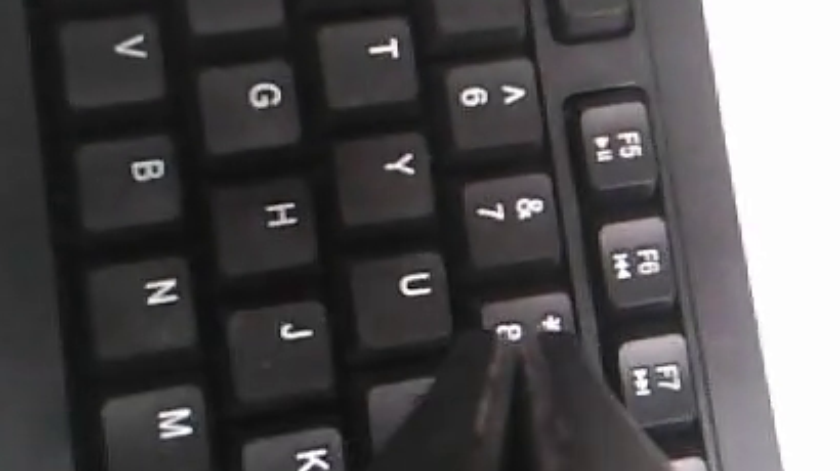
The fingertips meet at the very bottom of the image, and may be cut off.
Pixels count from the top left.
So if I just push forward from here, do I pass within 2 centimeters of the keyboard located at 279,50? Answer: No.
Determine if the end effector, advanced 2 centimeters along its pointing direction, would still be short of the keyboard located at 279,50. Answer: Yes.
